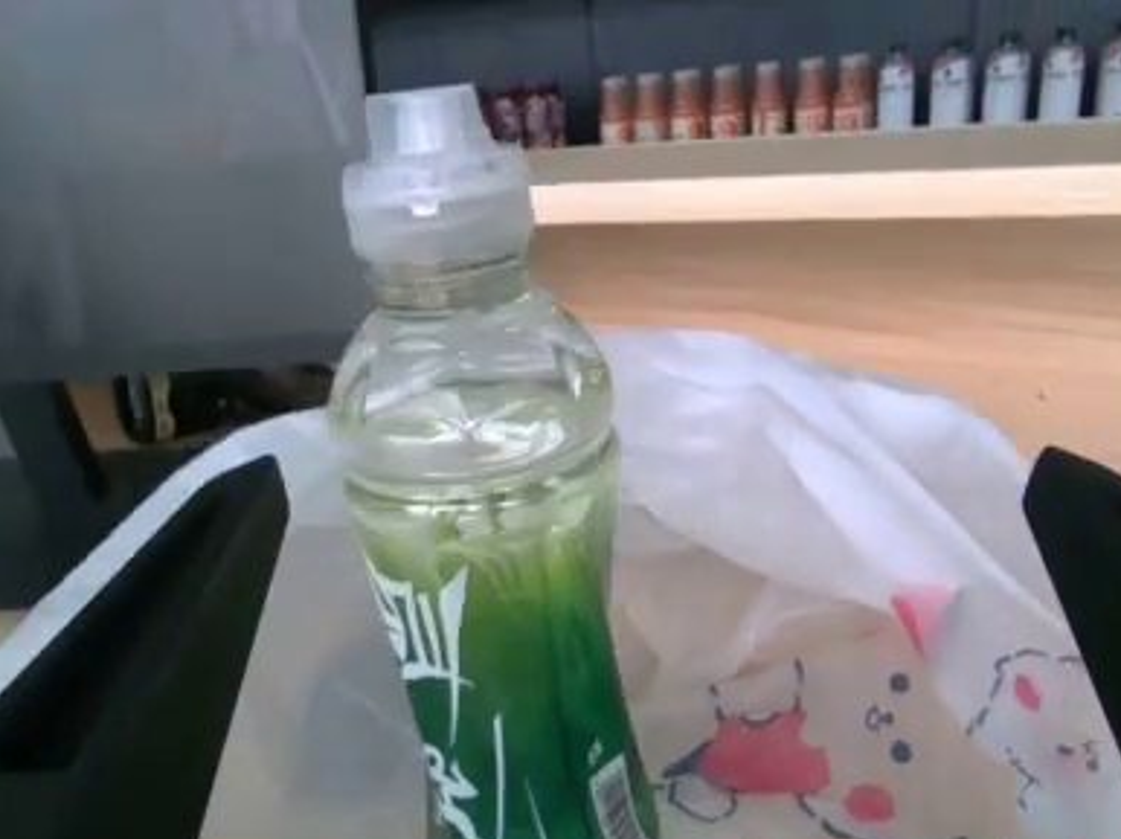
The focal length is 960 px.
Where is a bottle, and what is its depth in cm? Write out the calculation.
Pixel: (489, 582)
Endpoints: (360, 538), (613, 507)
Apparent size = sqrt((613 - 360)^2 + (538 - 507)^2) = 255 px
True size: about 6.0 cm
Distance = focal length * true size / apparent size = 960 * 6.0 / 255 = 22.6 cm
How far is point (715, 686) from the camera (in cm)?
36.1
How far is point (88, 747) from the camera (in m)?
0.078
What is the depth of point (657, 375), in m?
0.326
